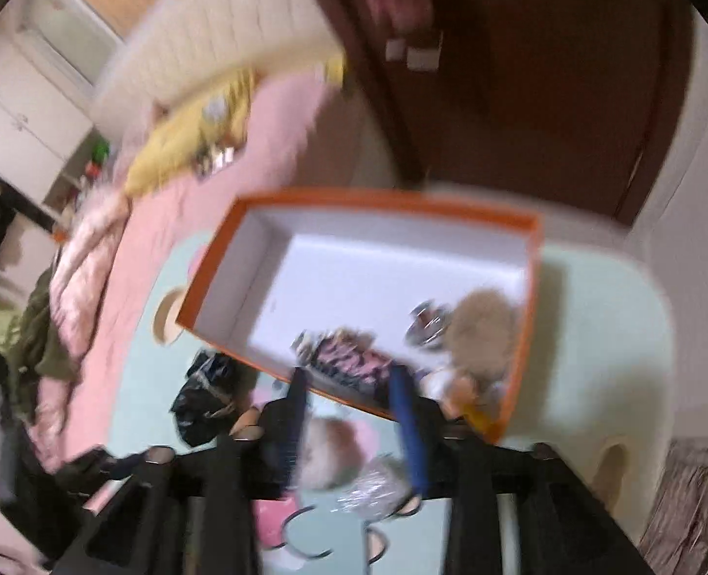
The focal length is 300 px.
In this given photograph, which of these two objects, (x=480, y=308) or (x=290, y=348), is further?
(x=290, y=348)

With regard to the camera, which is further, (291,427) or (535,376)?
(535,376)

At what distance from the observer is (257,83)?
70.7 cm

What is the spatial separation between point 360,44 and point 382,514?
2.629ft

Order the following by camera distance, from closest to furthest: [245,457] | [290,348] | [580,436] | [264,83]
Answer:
1. [245,457]
2. [580,436]
3. [290,348]
4. [264,83]

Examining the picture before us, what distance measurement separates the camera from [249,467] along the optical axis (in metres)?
0.06

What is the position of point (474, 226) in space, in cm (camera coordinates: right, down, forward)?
(8.2, -4.2, 19.3)

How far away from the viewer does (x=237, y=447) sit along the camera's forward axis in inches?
2.54

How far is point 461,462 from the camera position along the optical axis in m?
0.06

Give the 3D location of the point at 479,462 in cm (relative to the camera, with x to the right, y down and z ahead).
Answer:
(3.2, 4.4, 6.2)

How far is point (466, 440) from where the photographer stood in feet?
0.24

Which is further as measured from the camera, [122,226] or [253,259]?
[122,226]

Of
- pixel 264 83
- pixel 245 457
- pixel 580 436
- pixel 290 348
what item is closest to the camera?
pixel 245 457

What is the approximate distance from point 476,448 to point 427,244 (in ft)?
0.61

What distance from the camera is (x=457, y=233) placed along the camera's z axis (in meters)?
0.21

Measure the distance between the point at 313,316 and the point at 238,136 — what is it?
58.4 cm

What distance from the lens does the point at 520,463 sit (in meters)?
0.07

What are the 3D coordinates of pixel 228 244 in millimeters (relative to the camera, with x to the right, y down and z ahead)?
(-120, -41, 271)

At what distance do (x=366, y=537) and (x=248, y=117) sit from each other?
85.4 cm

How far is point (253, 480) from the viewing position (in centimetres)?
6.1

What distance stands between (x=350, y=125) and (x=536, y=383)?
607 millimetres

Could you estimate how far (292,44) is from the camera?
58.6cm

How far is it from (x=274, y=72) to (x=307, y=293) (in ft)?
2.56
